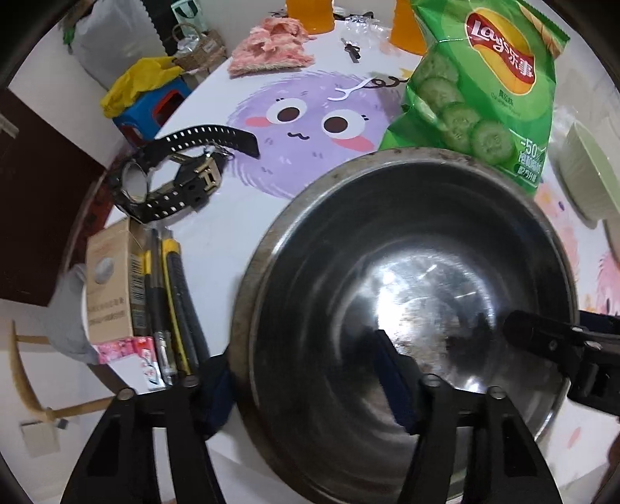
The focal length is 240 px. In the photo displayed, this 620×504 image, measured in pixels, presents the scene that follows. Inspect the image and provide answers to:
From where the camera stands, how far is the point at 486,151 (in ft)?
0.31

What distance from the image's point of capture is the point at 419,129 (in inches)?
4.34

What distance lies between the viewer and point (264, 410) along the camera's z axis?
8.4 centimetres

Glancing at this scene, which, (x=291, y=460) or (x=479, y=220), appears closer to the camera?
(x=291, y=460)

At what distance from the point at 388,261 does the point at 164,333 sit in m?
0.14

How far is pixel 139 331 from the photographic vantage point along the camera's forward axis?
121 mm

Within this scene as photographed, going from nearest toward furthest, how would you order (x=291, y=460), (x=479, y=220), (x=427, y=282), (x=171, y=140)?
(x=291, y=460), (x=479, y=220), (x=427, y=282), (x=171, y=140)

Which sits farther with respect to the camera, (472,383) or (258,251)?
(472,383)

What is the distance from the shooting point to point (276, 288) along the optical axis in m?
0.09

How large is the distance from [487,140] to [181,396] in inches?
7.25

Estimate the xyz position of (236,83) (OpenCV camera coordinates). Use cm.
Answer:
(-8.1, -20.4, 18.9)

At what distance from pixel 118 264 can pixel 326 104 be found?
206mm

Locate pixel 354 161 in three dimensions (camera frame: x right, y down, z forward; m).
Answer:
(0.018, -0.048, 0.093)

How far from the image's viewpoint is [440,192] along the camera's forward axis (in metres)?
0.10

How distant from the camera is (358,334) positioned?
0.13 meters

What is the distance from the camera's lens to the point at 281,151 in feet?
0.53

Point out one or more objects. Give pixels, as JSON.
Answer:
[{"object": "chip bag", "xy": [484, 77]}]

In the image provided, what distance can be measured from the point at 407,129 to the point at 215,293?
16.0 cm
